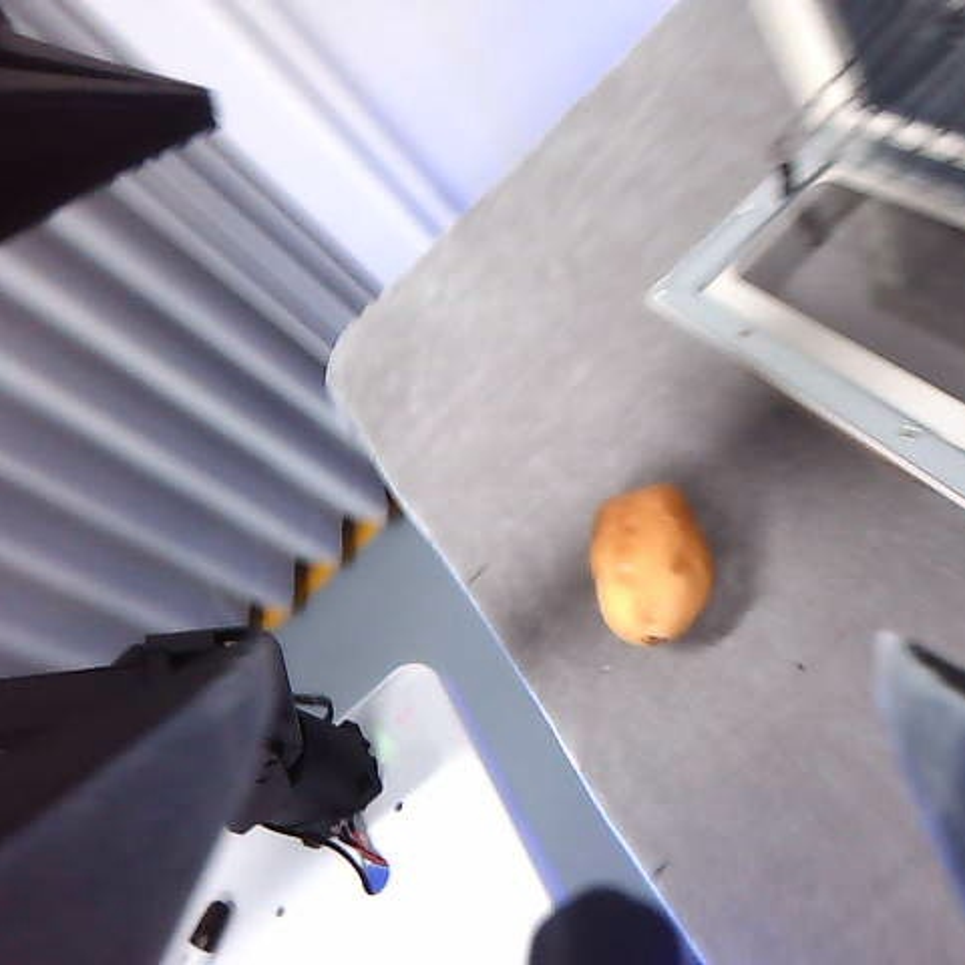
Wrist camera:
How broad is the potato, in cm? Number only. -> 6.3
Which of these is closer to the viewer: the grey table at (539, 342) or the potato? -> potato
